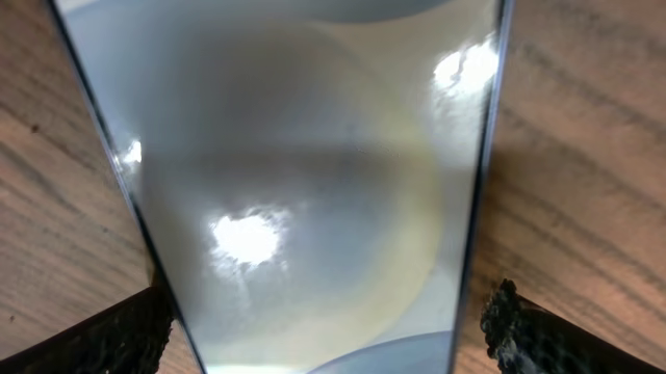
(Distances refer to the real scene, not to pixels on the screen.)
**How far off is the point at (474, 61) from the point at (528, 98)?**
Roughly 15 mm.

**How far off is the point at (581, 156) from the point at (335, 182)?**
Roughly 58 mm.

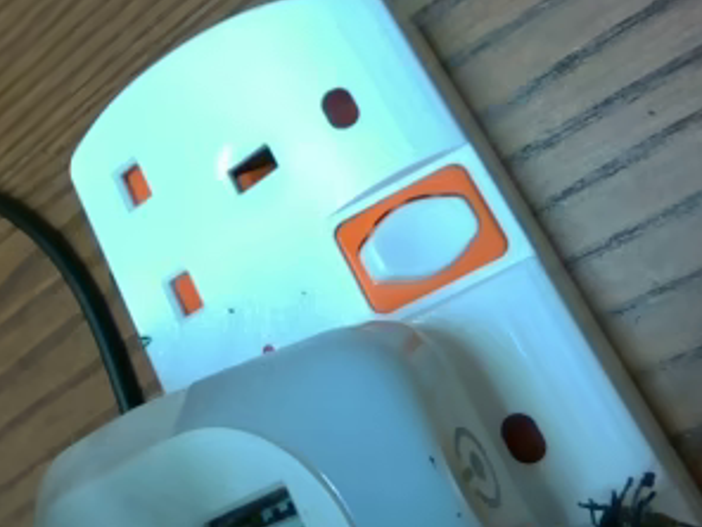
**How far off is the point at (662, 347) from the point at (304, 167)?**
Roughly 61 mm.

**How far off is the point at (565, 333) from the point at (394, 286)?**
Roughly 24 mm.

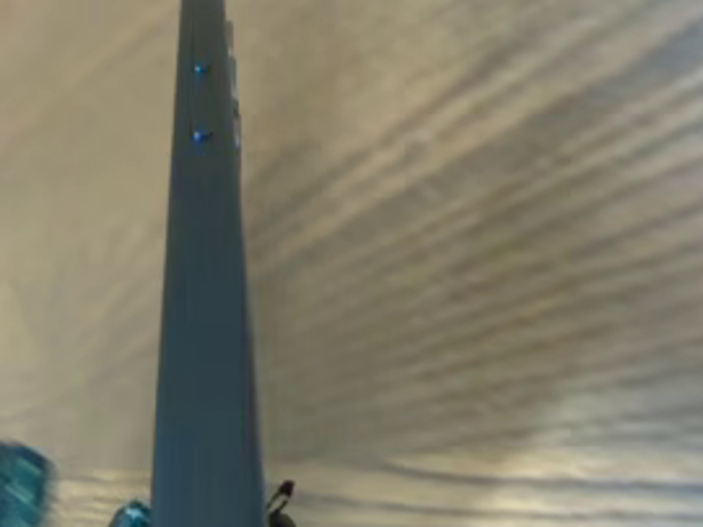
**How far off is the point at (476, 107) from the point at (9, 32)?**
Roughly 368 mm.

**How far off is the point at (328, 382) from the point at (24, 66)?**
Roughly 314 mm.

